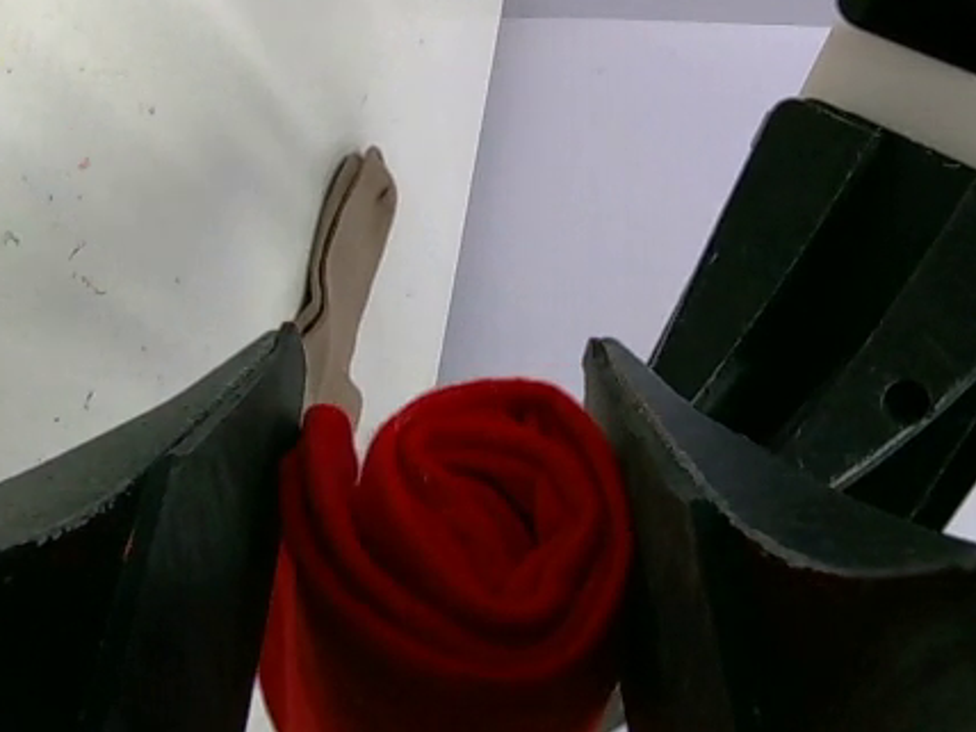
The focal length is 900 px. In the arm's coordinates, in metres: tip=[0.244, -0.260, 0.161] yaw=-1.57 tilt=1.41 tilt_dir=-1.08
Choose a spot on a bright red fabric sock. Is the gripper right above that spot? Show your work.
Bright red fabric sock: at (441, 651)
Where the gripper would land: left of the image
Gap right in the image ≈ -0.056 m (measured in the arm's xy plane; from this camera angle, the point appears right of the landing spot)
Gap up in the image ≈ -0.005 m
Image right, in the arm's axes = (cos(yaw), sin(yaw)) = (cos(-1.57), sin(-1.57)) = (0.001, -1.000)
Image up, in the arm's axes = (-sin(yaw), cos(yaw)) = (1.000, 0.001)
Move = gap right * image right + gap up * image up = -0.056 * (0.001, -1.000) + (-0.005) * (1.000, 0.001) = (-0.005, 0.056) m
Goal = tip + move = (0.244, -0.260) + (-0.005, 0.056) = (0.239, -0.204) m
Distance to move = sqrt((-0.005)^2 + 0.056^2) = 0.056 m
Lined up (within 0.02 m)? 0.056 >= 0.02, so no
